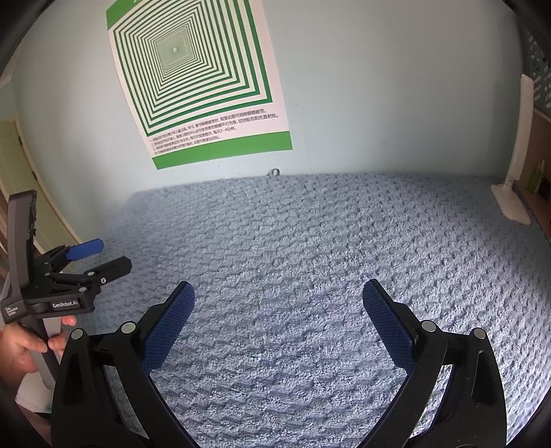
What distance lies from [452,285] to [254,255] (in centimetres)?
31.1

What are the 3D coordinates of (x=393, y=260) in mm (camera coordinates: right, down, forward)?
(168, 50, 269)

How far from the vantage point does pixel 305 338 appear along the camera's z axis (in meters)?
0.222

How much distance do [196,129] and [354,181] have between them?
0.438 m

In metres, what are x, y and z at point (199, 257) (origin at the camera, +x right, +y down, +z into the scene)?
(-0.143, 0.058, 0.369)

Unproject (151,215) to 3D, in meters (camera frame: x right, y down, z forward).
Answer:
(-0.372, -0.030, 0.543)

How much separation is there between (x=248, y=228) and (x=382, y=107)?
396mm

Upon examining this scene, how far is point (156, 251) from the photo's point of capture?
412 mm

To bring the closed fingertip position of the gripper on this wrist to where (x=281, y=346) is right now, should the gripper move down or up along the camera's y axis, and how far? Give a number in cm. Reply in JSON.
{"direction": "down", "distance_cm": 10.6}

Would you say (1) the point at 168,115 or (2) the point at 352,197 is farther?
(1) the point at 168,115

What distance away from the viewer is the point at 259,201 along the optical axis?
46.1cm

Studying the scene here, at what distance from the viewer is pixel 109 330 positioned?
0.877ft

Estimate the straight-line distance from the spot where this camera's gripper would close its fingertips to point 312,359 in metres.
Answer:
0.139

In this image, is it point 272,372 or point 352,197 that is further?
point 352,197

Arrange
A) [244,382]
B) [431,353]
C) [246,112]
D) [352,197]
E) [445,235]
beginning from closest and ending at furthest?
1. [431,353]
2. [244,382]
3. [445,235]
4. [352,197]
5. [246,112]

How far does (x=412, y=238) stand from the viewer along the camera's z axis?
28.6 cm

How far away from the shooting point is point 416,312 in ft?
0.664

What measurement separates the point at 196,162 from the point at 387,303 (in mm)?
632

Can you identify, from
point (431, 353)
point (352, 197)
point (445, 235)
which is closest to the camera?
point (431, 353)

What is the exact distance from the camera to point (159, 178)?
672mm

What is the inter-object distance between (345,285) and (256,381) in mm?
167

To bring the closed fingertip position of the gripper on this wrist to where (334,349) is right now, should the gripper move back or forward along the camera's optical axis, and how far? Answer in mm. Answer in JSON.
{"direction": "forward", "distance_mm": 73}

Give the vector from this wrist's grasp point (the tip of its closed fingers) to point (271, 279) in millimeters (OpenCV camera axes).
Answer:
(-9, 41, 170)

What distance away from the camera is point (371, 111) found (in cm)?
38.9

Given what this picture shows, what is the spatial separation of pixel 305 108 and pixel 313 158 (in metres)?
0.129

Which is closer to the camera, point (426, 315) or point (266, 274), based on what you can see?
point (426, 315)

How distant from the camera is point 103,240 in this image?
0.522 m
